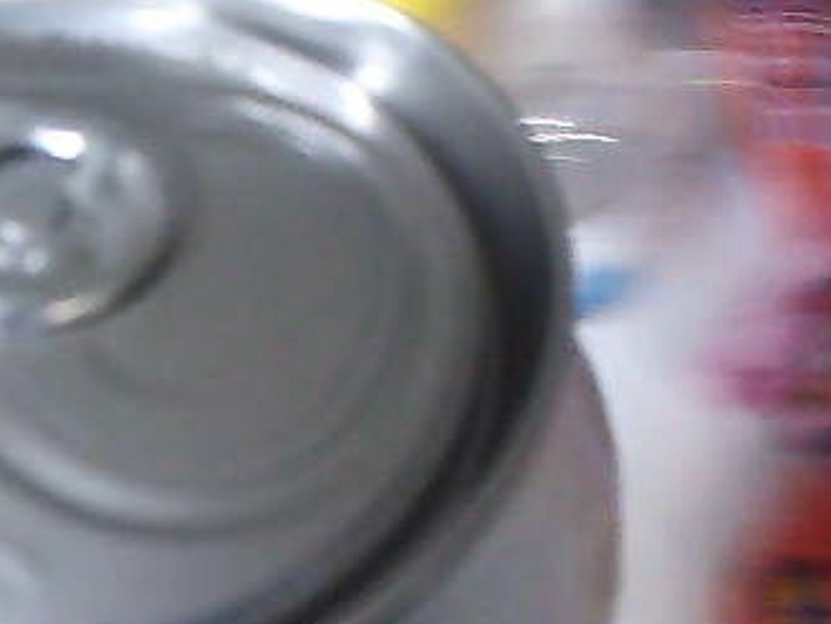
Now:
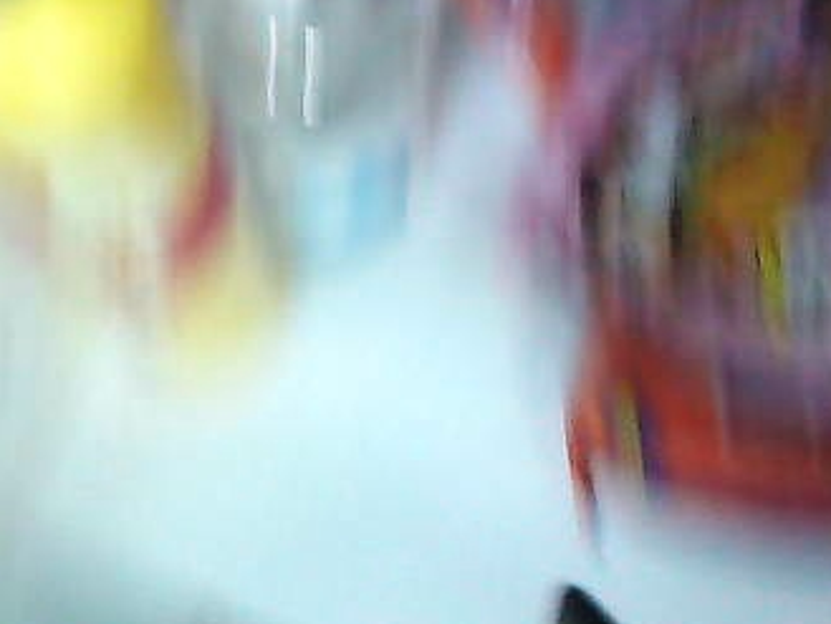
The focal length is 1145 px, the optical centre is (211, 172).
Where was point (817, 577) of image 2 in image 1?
out of view
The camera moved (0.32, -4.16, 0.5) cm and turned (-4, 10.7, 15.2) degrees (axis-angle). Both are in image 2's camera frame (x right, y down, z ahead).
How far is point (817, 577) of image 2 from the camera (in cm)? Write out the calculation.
Same point in image 1: out of view, so can't triangulate
Estimated depth ~ 32.4 cm
